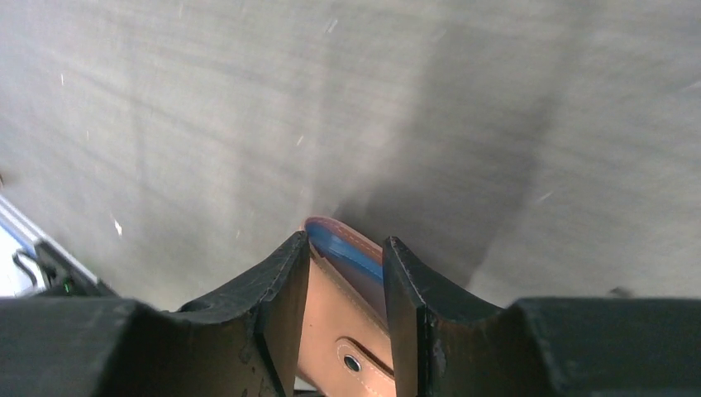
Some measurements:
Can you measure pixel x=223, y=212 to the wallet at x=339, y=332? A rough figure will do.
11 centimeters
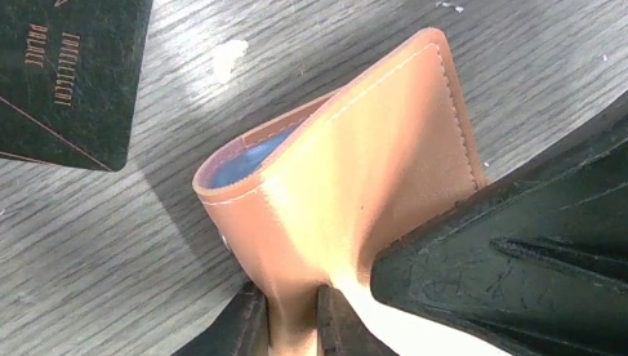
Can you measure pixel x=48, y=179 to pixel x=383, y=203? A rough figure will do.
8 centimeters
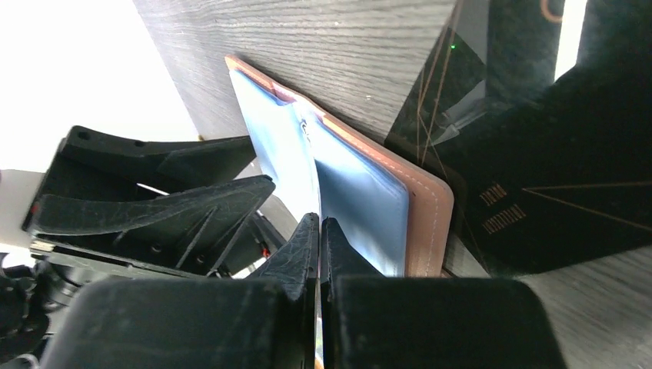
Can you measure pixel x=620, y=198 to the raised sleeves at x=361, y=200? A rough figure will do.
8 centimeters
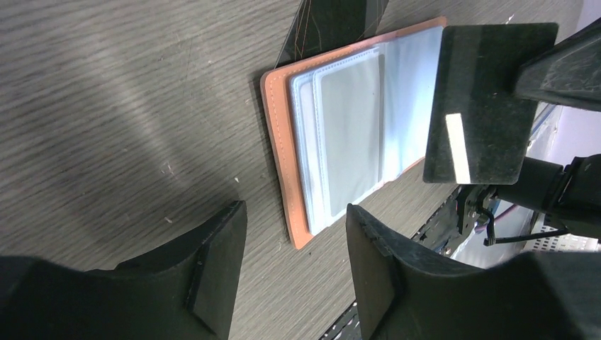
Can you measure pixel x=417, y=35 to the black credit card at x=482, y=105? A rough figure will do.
6 centimeters
